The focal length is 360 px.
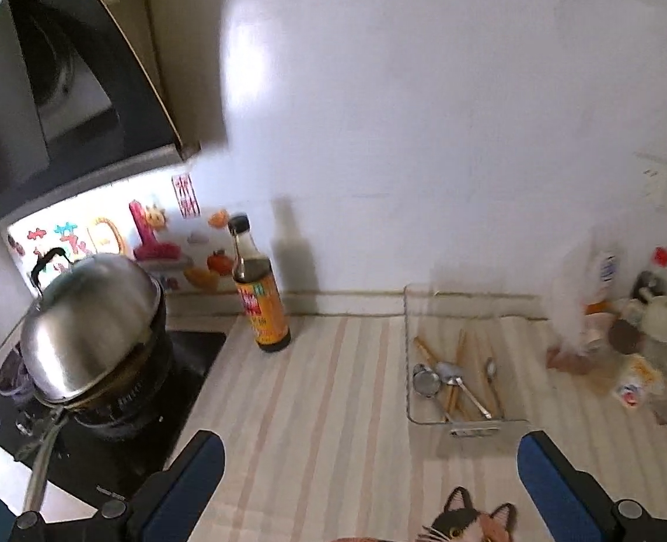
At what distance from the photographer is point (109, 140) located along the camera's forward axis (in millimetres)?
441

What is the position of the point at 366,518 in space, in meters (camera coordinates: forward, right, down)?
(0.355, 0.035, 0.296)

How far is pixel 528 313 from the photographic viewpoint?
1.931 ft

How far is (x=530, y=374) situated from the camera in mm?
494

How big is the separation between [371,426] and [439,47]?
53.0 cm

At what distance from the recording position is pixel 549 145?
42.7 centimetres

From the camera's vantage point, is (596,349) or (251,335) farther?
(251,335)

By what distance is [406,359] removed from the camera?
562 mm

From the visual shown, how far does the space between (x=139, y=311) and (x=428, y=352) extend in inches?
18.41

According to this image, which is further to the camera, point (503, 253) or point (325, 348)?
point (325, 348)

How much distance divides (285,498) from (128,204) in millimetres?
599

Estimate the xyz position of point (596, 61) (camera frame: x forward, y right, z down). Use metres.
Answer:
(0.333, 0.343, -0.314)

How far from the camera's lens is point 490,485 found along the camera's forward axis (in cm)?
36.1

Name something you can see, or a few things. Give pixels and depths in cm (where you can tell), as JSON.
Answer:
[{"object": "steel-lidded pot", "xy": [92, 335], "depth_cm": 41.9}, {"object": "dark sauce bottle", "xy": [258, 288], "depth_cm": 53.9}, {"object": "clear tray", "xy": [428, 417]}]

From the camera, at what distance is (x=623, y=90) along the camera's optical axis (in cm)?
33.9

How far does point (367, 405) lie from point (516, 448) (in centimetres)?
22.8

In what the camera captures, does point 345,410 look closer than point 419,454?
No

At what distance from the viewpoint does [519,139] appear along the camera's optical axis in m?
0.44
